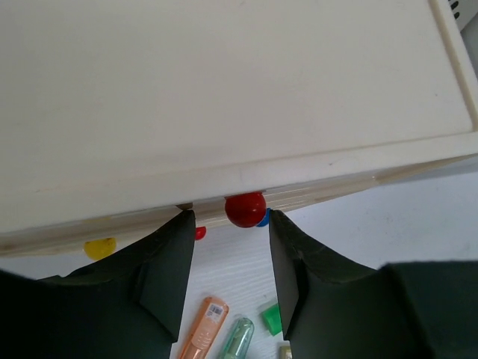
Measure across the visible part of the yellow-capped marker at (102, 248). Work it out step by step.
True size: about 1.9 cm
Edge pixels: (85, 252), (116, 246)
Apparent size = sqrt((116 - 85)^2 + (252 - 246)^2) = 32 px
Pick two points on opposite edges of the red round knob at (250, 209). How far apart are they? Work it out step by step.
True size: about 1.8 cm
Edge pixels: (226, 214), (266, 206)
Apparent size = sqrt((266 - 226)^2 + (214 - 206)^2) = 41 px
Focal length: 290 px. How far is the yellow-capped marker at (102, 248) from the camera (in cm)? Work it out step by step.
Depth = focal length * true size / apparent size = 290 * 1.9 / 32 = 17.2 cm
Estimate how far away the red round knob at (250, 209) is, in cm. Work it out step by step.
Depth = focal length * true size / apparent size = 290 * 1.8 / 41 = 12.7 cm
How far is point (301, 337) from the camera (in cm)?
7.6
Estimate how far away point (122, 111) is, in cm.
9.2
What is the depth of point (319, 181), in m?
0.112
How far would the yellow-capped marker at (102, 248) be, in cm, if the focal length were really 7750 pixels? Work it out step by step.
Depth = focal length * true size / apparent size = 7750 * 1.9 / 32 = 460.2 cm
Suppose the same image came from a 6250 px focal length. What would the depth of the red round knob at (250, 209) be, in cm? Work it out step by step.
Depth = focal length * true size / apparent size = 6250 * 1.8 / 41 = 274.4 cm
